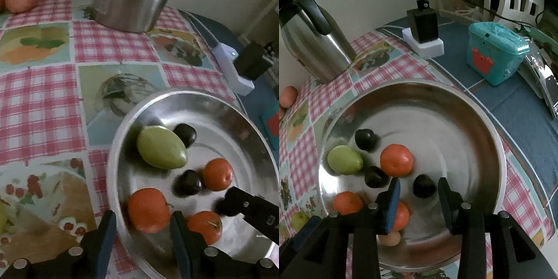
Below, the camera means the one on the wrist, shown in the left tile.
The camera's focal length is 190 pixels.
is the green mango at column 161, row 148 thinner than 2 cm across no
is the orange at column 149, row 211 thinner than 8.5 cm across yes
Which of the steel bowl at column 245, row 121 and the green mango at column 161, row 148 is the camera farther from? the steel bowl
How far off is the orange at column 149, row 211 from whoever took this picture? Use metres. 0.151 m
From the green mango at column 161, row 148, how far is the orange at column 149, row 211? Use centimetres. 5.9 cm
